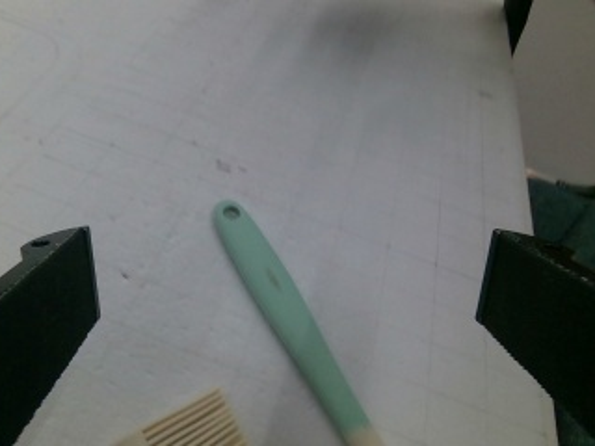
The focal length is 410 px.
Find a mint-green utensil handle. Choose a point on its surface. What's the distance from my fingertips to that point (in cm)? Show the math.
Where the fingertips would meet: at (282, 249), depth ~ 11.4 cm
Mint-green utensil handle: at (268, 281), depth ~ 16.7 cm
Ahead = object depth - fingertip depth = 16.7 - 11.4 = 5.3 cm
Right of the fingertips ~ -0.1 cm
Down from the fingertips ~ 1.7 cm
Straight-line distance = sqrt(ahead**2 + right**2 + down**2) = sqrt(5.3**2 + (-0.1)**2 + 1.7**2) = 5.6 cm
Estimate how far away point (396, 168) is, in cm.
22.4
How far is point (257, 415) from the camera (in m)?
0.144
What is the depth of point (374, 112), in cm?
24.8
